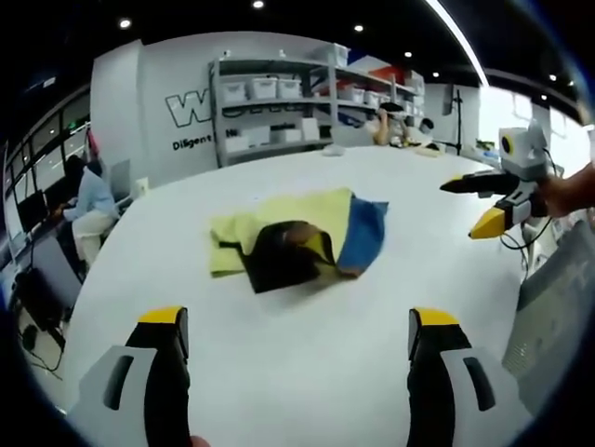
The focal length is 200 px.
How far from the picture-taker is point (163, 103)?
1673mm

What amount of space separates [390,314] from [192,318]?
0.226 m

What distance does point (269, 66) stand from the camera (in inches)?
75.34

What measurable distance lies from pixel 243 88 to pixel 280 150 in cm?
111.8

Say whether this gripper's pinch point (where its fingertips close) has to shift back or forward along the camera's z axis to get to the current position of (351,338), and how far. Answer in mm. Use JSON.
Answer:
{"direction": "forward", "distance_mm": 42}

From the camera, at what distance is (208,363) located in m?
0.141

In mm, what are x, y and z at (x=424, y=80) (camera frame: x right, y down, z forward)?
(3459, -4007, 3646)

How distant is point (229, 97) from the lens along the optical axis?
5.565 feet

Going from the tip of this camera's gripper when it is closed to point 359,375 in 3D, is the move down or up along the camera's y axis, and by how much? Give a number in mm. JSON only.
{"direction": "down", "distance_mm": 83}

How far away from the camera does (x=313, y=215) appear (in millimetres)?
402

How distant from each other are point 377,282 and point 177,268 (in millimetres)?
302

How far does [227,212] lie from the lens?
44.5 cm

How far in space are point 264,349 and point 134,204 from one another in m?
0.833

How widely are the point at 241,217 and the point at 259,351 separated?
231 mm

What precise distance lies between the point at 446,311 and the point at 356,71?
3184 millimetres

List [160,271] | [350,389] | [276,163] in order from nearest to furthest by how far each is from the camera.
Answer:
1. [350,389]
2. [160,271]
3. [276,163]

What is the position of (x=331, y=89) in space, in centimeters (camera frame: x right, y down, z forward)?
(39.3, -174.9, 215.4)

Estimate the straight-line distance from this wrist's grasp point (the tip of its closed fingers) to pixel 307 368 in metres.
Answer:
0.081

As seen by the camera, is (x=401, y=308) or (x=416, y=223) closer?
(x=401, y=308)

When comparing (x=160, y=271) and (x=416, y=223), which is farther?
(x=416, y=223)

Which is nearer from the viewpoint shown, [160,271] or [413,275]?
[413,275]

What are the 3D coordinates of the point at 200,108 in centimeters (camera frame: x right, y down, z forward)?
(-129.9, -146.9, 198.4)

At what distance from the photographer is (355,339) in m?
0.164

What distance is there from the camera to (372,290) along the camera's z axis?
22.1 centimetres

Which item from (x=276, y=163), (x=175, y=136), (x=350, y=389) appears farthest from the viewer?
(x=175, y=136)

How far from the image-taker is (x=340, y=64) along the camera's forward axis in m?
2.168

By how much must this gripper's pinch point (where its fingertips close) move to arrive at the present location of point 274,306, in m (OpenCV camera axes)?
(-0.028, 0.045, 0.086)
